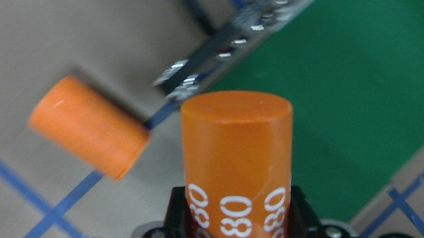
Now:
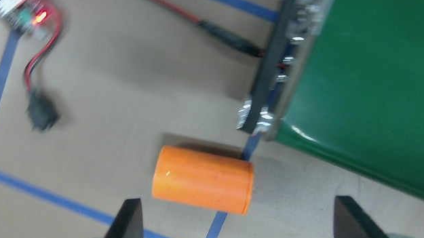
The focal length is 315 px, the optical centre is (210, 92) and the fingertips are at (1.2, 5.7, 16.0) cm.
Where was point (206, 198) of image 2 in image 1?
[86, 147]
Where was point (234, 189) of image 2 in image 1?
[119, 150]
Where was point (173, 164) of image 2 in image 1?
[68, 98]
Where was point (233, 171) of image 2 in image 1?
[128, 132]
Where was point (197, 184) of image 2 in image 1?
[84, 129]
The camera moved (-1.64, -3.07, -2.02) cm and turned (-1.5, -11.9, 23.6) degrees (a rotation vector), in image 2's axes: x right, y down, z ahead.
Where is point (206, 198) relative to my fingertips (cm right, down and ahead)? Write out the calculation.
Same point in image 1: (86, 147)
Lens distortion: small
Without the rotation = (86, 147) rotated by (1.5, 11.9, -23.6) degrees = (184, 166)
Disparity in y = 166 - 198 = -32 px
Pixels from centre = 166 - 92 = 74 px
Depth = (focal length · move down - pixels from centre · move ahead) / disparity = (315 · (-3.07) - 74 · (-2.02)) / (-32) = (-967.05 - (-149.48)) / (-32) = -817.57 / (-32) = 25.5 cm
Right of the camera = (x - centre x) · depth / focal length = (206 - 210) · 25.5 / 315 = -0.3 cm
Down from the camera = (y - centre y) · depth / focal length = (198 - 92) · 25.5 / 315 = 8.6 cm
From the fingertips = (right, down, depth) - fingertips = (-0.3, 8.6, 25.5) - (1.2, 5.7, 16.0) = (-1.5, 2.9, 9.5) cm
Between the fingers? no
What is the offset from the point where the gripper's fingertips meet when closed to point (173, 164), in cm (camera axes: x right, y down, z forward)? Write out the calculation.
Same point in image 1: (68, 98)
Lens distortion: small
Without the rotation = (68, 98) rotated by (1.5, 11.9, -23.6) degrees = (151, 130)
Disparity in y = 130 - 164 = -34 px
Pixels from centre = 130 - 92 = 38 px
Depth = (focal length · move down - pixels from centre · move ahead) / disparity = (315 · (-3.07) - 38 · (-2.02)) / (-34) = (-967.05 - (-76.76)) / (-34) = -890.29 / (-34) = 26.2 cm
Right of the camera = (x - centre x) · depth / focal length = (173 - 210) · 26.2 / 315 = -3.1 cm
Down from the camera = (y - centre y) · depth / focal length = (164 - 92) · 26.2 / 315 = 6.0 cm
From the fingertips = (right, down, depth) - fingertips = (-3.1, 6.0, 26.2) - (1.2, 5.7, 16.0) = (-4.3, 0.3, 10.2) cm
Between the fingers? no
